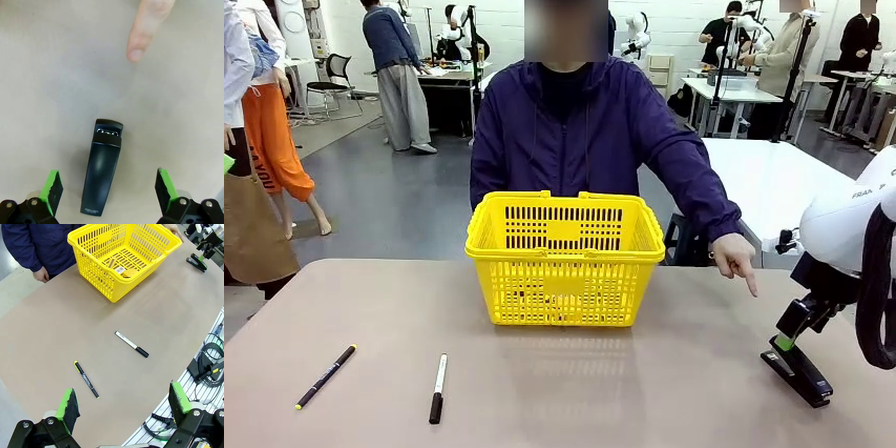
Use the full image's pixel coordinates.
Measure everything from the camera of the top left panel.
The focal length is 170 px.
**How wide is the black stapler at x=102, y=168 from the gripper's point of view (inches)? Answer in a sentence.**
The black stapler at x=102, y=168 measures 1.1 in across.

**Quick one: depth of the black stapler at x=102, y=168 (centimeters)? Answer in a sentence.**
From where the picture was taken, the black stapler at x=102, y=168 is about 16.3 cm away.

